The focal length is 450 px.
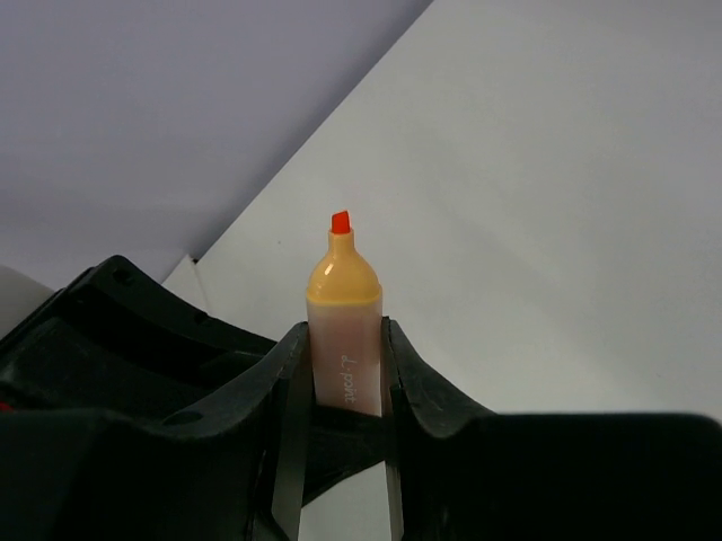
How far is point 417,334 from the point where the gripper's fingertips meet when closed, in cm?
23.7

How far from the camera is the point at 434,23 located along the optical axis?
21.03 inches

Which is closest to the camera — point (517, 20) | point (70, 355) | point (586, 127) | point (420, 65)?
point (70, 355)

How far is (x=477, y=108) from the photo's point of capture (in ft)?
1.443

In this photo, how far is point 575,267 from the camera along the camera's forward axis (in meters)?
0.323

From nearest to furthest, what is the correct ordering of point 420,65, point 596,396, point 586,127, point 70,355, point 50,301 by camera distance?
1. point 70,355
2. point 50,301
3. point 596,396
4. point 586,127
5. point 420,65

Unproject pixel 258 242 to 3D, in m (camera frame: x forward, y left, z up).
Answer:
(0.564, 0.132, 0.039)

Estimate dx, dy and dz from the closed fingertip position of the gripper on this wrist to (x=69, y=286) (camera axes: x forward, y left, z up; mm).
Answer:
(9, 100, 15)

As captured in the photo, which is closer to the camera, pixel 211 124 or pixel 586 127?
pixel 586 127

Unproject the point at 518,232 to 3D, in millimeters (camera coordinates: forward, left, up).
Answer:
(361, -126, 33)

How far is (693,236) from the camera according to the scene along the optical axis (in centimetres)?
28.8

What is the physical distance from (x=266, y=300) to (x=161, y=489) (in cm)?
47.5

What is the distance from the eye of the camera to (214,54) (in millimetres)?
506

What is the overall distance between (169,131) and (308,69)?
0.189m

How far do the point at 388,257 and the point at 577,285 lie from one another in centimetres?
17.3

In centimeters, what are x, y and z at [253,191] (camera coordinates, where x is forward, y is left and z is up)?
(64.2, 15.8, 11.9)

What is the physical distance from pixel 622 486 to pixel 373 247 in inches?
16.48

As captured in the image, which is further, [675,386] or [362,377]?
[675,386]

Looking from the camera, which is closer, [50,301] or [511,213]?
[50,301]

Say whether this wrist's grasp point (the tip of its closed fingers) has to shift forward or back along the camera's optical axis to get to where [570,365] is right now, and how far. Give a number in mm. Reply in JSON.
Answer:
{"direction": "forward", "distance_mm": 151}

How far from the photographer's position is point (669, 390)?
0.263m

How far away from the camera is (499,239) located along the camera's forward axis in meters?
0.369

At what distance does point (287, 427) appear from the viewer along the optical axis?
90 mm

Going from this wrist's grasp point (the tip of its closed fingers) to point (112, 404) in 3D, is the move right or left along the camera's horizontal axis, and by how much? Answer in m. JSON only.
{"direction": "left", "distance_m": 0.067}

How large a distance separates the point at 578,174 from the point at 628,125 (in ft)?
0.169

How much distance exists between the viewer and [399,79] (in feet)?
1.738

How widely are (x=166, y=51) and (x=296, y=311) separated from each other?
318 mm
